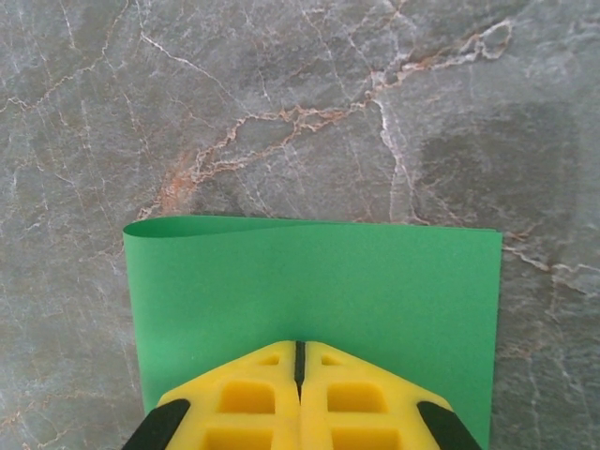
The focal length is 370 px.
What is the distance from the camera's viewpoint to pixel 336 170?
8.5 cm

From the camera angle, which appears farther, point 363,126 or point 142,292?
point 142,292

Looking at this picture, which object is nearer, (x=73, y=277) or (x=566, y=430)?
(x=566, y=430)

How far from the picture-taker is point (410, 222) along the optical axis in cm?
7.9

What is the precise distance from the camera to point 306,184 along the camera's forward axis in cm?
8.8

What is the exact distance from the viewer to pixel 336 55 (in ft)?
0.267

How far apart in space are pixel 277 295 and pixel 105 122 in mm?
78

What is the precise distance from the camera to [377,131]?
8.0 cm

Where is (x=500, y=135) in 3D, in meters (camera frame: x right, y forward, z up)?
(0.038, 0.070, 0.017)

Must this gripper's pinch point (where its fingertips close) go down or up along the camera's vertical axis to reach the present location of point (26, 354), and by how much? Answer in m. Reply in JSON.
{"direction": "down", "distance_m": 0.020}

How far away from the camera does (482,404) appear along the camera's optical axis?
7.7 cm

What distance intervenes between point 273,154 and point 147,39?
2.04 inches

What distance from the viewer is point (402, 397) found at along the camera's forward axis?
6.4cm

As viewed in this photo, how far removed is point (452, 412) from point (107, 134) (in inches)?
4.64

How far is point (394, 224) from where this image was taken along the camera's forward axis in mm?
81

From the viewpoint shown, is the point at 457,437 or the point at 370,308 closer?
the point at 457,437

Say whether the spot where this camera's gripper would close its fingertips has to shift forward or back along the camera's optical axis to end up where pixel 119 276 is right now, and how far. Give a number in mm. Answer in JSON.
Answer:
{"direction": "forward", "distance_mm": 28}

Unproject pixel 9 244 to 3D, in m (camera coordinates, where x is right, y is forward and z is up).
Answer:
(-0.118, 0.146, -0.009)

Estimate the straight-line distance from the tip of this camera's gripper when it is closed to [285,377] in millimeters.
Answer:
23

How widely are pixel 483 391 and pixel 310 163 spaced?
0.062 meters

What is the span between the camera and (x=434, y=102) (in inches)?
2.92

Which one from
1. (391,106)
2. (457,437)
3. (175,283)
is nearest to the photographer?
(457,437)

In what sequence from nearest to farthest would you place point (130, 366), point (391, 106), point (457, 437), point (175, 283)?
point (457, 437)
point (391, 106)
point (175, 283)
point (130, 366)

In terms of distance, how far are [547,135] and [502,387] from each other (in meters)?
0.052

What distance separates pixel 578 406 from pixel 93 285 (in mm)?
140

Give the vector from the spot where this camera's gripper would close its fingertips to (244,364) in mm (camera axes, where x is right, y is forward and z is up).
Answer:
(-13, -17, 5)

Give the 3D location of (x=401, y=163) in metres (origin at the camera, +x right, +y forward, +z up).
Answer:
(0.021, 0.079, 0.013)
